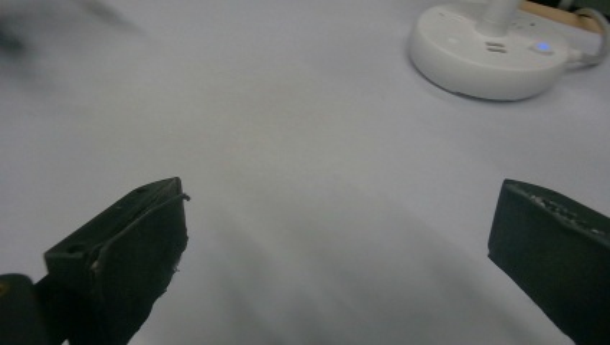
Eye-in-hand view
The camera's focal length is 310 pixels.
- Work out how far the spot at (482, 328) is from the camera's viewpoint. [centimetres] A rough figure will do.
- about 13 centimetres
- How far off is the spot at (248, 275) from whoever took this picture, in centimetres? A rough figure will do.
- about 15 centimetres
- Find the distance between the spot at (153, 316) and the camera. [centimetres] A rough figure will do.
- about 13 centimetres
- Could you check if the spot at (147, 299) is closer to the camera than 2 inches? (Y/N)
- N
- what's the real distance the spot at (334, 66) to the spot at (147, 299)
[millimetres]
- about 237 millimetres
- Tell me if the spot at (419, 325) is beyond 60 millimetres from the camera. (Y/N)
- Y
